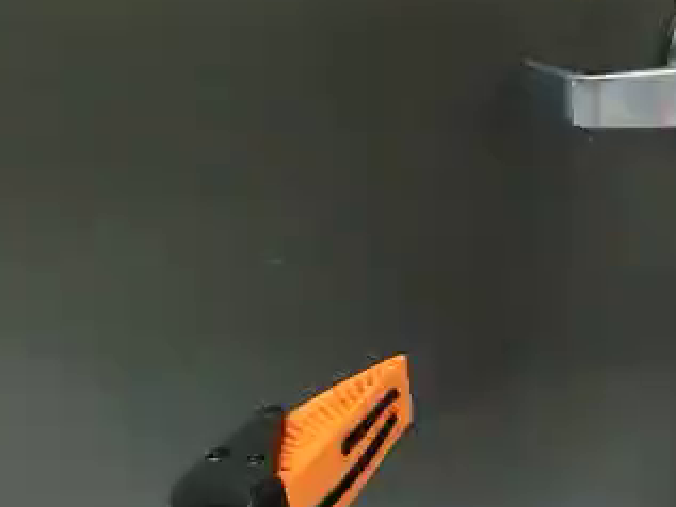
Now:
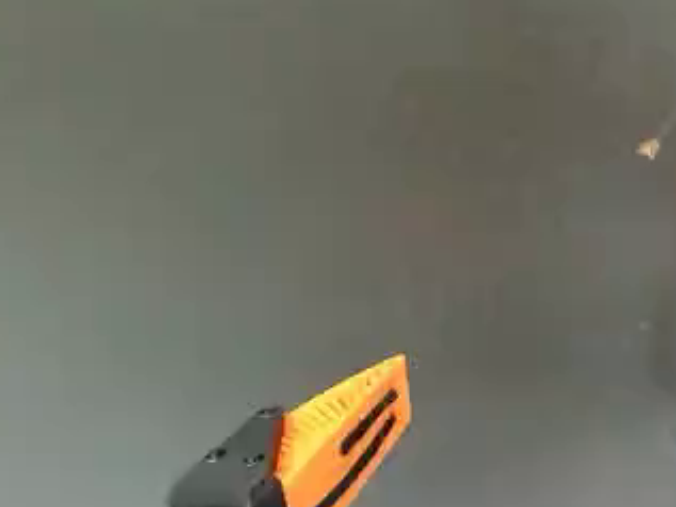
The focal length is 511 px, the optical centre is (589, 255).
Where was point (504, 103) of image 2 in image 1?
out of view
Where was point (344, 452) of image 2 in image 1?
on the gripper
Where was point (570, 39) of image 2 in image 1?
out of view
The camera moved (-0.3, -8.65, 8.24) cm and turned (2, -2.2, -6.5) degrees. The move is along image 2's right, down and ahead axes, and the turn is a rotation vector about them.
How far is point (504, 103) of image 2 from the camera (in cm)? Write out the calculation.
In image 1: out of view, so can't triangulate
Depth ~ 16.5 cm
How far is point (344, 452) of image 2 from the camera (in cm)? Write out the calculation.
In image 1: it moves with the camera, so can't triangulate
Depth ~ 14.6 cm
